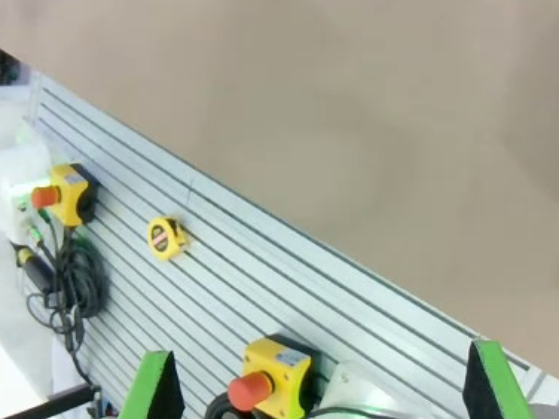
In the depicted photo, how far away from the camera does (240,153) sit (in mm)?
464

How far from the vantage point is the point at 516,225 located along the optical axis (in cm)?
32.1

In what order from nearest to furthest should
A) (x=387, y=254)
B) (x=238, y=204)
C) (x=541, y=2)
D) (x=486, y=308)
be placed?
1. (x=541, y=2)
2. (x=486, y=308)
3. (x=387, y=254)
4. (x=238, y=204)

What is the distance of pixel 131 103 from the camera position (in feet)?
1.82

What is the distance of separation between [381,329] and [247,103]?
27.8 cm

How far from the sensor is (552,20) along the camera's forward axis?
0.28 metres

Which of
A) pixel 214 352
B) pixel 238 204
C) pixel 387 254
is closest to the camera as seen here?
pixel 387 254

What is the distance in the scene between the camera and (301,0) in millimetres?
398

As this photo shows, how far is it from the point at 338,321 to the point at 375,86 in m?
0.31

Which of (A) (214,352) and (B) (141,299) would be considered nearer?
(A) (214,352)

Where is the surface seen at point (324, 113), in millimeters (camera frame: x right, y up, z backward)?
(34, 72, -401)

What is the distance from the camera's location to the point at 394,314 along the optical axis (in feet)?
1.79

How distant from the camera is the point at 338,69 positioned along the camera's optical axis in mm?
387

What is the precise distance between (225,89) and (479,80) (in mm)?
227

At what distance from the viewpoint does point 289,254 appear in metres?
0.63

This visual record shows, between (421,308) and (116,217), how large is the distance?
52.8 centimetres

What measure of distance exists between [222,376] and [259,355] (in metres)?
0.17

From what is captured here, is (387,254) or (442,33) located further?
(387,254)

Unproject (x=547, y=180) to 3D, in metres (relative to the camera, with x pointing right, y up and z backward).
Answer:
(0.165, 0.018, -0.304)

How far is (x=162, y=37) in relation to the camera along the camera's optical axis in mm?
508

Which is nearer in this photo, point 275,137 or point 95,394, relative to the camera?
point 275,137

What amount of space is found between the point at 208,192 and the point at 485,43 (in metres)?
0.45

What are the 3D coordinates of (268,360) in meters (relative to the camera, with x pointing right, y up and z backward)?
(-0.014, -0.172, -0.599)
